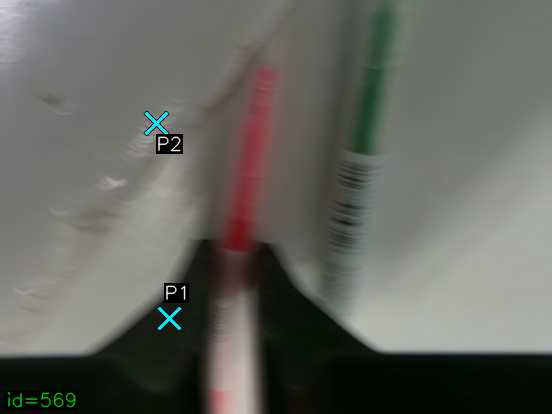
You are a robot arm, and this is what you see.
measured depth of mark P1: 3.6 inches
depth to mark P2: 5.0 inches
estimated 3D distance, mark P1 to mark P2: 2.0 inches
